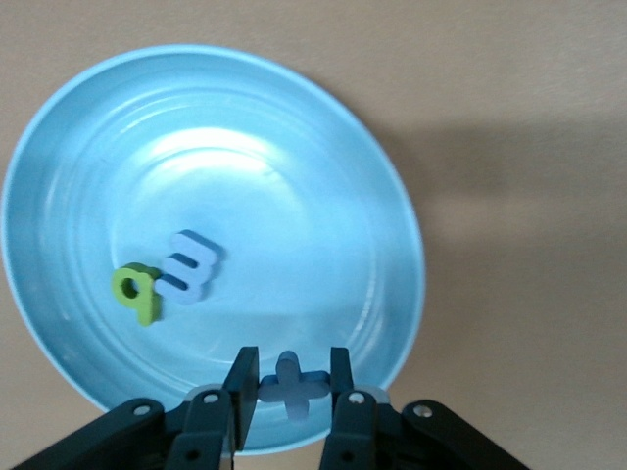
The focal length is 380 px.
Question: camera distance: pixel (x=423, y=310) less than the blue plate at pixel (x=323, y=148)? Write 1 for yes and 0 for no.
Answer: 0

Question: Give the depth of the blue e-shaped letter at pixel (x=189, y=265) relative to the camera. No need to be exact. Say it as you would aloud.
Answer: One hundred eighty-nine millimetres

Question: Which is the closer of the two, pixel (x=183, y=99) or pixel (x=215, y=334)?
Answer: Pixel (x=183, y=99)

